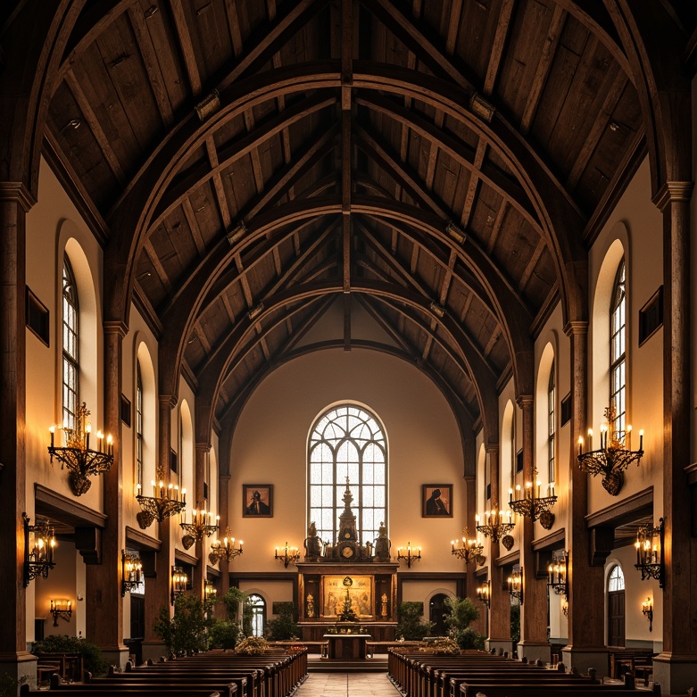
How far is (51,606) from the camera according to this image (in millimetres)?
28446

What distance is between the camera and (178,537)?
28.6m

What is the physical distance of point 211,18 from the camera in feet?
64.0

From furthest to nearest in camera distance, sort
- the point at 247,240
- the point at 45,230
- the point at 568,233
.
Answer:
1. the point at 247,240
2. the point at 568,233
3. the point at 45,230

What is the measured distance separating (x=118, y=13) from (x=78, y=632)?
17627 mm

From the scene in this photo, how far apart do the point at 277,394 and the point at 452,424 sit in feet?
22.1

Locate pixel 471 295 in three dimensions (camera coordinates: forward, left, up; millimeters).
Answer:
(31795, -3536, 1511)

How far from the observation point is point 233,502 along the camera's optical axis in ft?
137

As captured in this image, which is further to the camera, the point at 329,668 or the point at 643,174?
the point at 329,668

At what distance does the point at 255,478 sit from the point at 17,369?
27.7m

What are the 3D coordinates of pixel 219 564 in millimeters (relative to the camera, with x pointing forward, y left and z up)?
(39934, 4657, -7826)

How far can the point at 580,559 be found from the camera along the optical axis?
2154 centimetres

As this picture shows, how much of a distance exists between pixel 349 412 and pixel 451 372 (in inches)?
177

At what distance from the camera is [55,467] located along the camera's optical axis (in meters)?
17.1

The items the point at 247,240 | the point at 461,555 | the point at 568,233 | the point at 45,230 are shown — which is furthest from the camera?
the point at 461,555

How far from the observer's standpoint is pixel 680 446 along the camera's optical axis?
1485 centimetres

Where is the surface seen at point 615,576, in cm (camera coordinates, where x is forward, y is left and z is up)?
(3067, -741, -635)

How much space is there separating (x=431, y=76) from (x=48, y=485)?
10754 mm

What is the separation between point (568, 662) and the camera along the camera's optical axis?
831 inches

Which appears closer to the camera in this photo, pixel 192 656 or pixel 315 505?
pixel 192 656

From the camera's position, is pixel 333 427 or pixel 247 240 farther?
pixel 333 427

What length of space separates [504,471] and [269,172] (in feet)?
39.2

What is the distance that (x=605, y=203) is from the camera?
19.9 m
